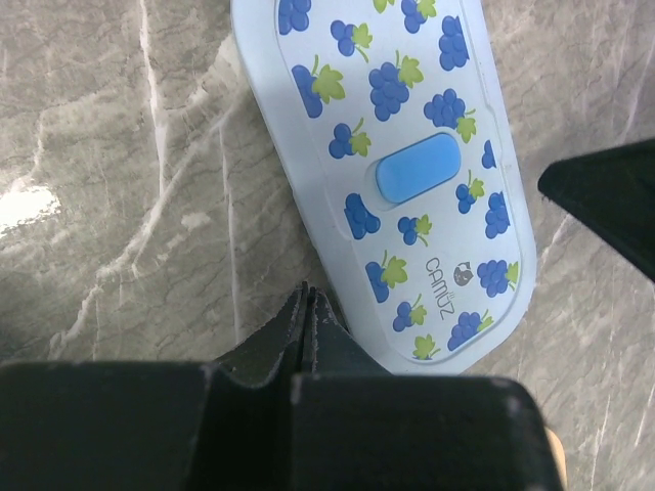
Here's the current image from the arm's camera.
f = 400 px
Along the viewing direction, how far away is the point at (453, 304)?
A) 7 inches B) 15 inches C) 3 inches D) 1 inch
A
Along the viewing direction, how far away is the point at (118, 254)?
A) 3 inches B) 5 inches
B
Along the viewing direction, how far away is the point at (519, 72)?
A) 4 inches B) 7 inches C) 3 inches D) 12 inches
B
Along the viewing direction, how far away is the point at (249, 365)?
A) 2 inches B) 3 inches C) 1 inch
B
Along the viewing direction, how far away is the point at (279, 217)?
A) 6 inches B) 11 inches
A
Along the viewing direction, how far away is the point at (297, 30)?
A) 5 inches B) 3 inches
A
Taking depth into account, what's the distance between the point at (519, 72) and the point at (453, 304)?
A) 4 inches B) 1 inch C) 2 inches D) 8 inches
A
